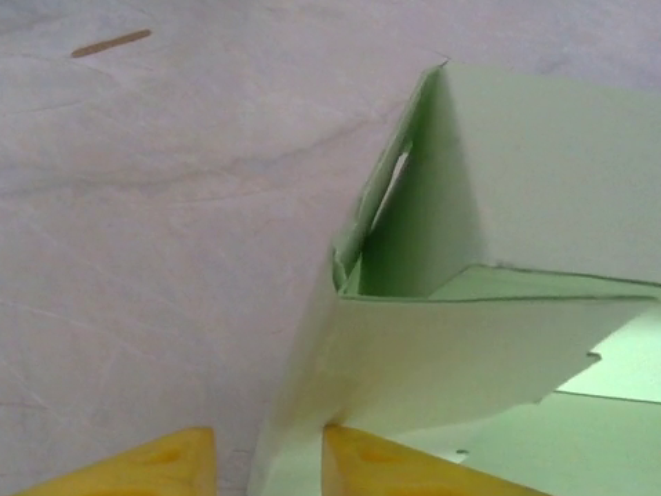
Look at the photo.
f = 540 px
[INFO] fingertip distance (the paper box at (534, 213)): 58 mm
